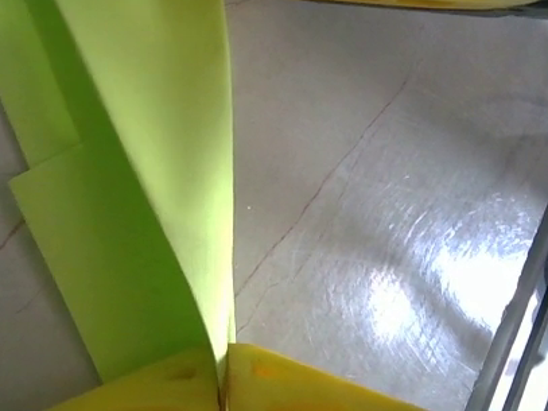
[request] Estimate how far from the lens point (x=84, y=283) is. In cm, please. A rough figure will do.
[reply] 8 cm
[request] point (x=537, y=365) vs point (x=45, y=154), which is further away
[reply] point (x=537, y=365)
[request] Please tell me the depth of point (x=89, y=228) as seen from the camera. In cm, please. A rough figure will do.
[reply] 8 cm
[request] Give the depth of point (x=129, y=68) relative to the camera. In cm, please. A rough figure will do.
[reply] 8 cm
